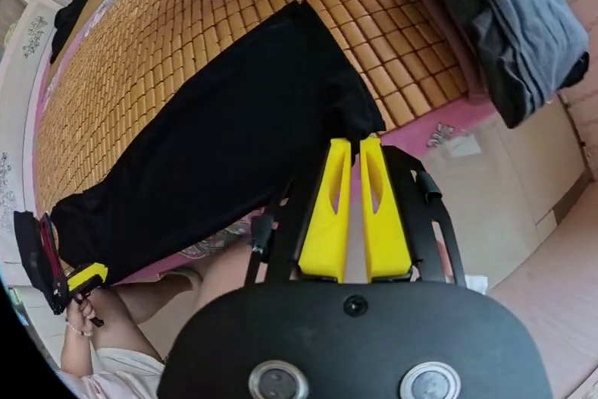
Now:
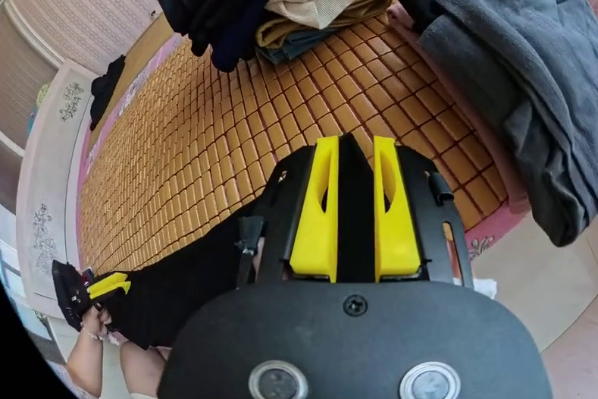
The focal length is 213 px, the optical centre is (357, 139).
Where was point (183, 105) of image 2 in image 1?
[166, 8]
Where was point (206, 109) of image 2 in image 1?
[194, 8]
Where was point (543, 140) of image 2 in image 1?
[498, 37]
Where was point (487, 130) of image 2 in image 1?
[456, 38]
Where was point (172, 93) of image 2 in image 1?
[152, 0]
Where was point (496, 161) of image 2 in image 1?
[461, 63]
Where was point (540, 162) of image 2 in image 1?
[495, 52]
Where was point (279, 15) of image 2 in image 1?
out of view
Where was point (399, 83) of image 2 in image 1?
out of view
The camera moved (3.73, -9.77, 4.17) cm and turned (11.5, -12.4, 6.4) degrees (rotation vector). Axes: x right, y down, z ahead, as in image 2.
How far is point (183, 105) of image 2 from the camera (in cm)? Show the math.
Same point in image 1: (166, 8)
Lens distortion: too large to triangulate
Depth by eye ≈ 42.4 cm
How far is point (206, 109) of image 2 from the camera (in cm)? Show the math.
Same point in image 1: (194, 8)
Lens distortion: too large to triangulate
Depth by eye ≈ 37.9 cm
